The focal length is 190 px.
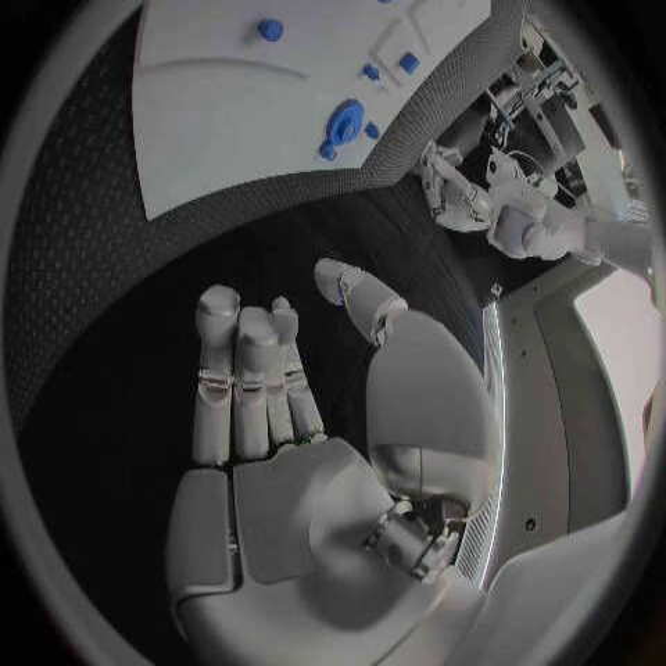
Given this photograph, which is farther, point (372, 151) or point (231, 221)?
point (372, 151)

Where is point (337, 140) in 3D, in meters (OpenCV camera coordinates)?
(0.014, -0.215, 0.209)

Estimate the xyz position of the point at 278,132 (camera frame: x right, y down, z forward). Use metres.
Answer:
(-0.054, -0.172, 0.153)

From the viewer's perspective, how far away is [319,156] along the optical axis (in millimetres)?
236

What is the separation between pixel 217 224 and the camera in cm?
20.0

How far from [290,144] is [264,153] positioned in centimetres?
3.8

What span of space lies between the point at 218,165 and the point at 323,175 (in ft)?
0.707

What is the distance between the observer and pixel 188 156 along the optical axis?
0.336 feet

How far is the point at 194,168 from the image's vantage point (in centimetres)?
11.7

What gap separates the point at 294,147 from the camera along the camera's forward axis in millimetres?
190

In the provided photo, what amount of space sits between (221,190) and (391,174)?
609 millimetres

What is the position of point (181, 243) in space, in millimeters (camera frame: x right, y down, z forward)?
(-174, -84, 171)

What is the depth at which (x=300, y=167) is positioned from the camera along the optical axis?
23.0cm

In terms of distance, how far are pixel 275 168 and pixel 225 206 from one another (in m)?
0.073

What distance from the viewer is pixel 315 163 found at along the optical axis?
245 millimetres

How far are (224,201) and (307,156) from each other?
0.413 ft

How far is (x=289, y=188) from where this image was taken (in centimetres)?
25.7

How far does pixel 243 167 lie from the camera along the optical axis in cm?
16.0

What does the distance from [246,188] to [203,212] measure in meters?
0.058
